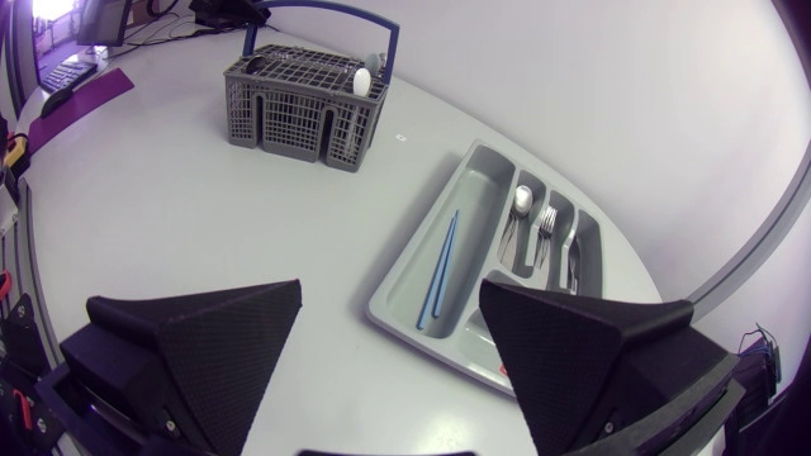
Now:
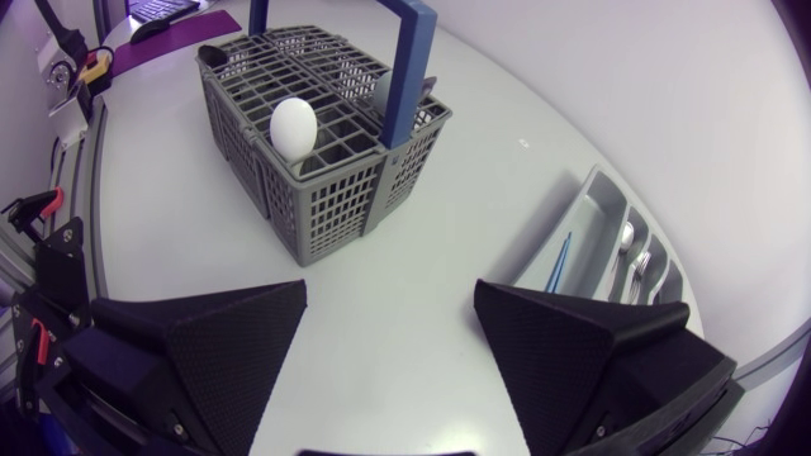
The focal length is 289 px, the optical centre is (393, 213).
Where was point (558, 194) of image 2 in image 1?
[440, 175]
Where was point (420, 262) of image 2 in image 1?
[303, 268]
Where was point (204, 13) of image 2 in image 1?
[102, 74]
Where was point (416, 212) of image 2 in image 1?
[295, 224]
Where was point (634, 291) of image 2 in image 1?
[543, 250]
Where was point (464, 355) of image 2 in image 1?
[361, 343]
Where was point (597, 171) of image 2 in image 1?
[477, 145]
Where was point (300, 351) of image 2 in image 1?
hidden
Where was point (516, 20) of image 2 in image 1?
hidden
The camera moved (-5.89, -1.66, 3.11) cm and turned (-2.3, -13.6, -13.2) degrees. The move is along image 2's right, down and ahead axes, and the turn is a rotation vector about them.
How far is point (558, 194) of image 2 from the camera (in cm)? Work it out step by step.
Match in image 1: (440, 175)
Lens distortion: too large to triangulate
Depth ≈ 40.1 cm
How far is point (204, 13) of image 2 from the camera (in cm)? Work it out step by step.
Match in image 1: (102, 74)
Lens distortion: too large to triangulate
Depth ≈ 55.0 cm
